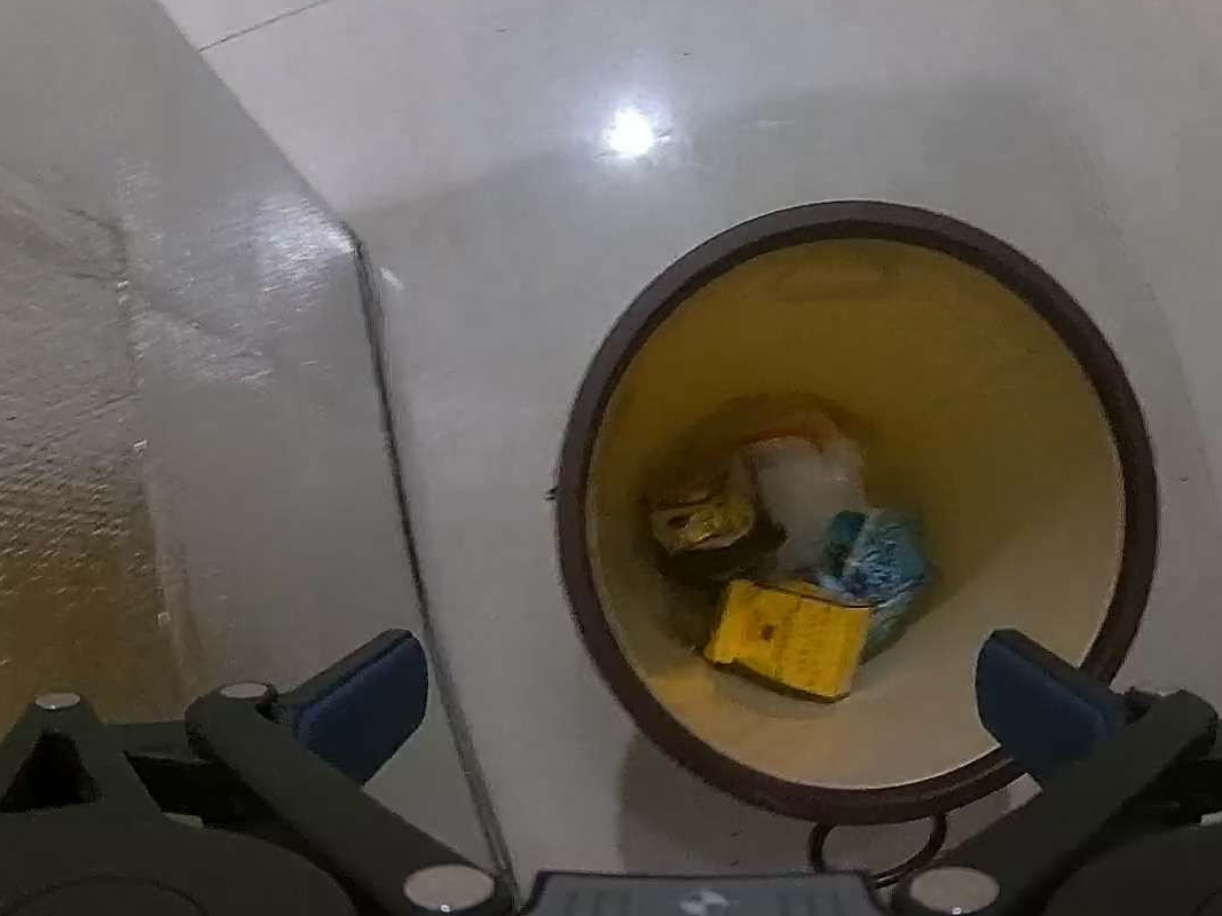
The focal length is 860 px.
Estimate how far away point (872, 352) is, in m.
0.471
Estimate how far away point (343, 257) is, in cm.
52.7
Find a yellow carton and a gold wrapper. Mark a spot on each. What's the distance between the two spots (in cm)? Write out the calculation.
Yellow carton: pixel (790, 639), depth ≈ 49.1 cm
Gold wrapper: pixel (699, 522), depth ≈ 49.8 cm
Difference across the image ≈ 8.7 cm
Depth difference = 49.8 − 49.1 = 0.7 cm
Distance = √(difference across the image² + depth difference²) = √(8.7² + 0.7²) = 8.7 cm
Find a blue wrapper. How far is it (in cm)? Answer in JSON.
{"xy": [876, 562], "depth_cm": 50.3}
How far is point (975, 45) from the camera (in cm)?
64.5
